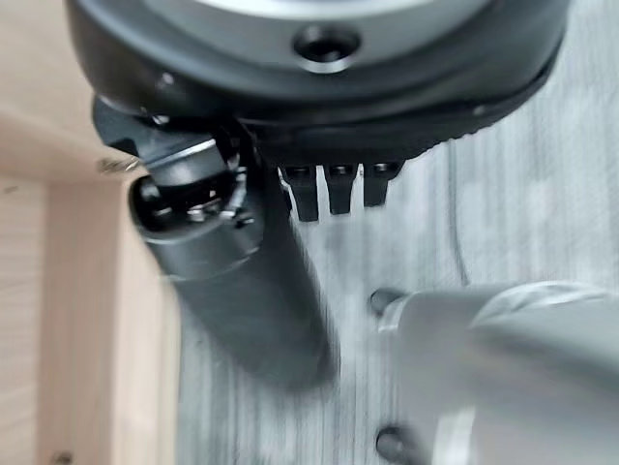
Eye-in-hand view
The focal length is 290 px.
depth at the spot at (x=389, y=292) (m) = 0.53
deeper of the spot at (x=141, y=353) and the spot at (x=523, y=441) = spot at (x=141, y=353)
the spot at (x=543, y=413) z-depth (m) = 0.10
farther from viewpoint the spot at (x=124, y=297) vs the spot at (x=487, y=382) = spot at (x=124, y=297)
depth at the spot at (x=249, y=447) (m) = 0.56
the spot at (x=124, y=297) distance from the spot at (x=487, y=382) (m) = 0.60
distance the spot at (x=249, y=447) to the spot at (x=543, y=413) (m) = 0.60
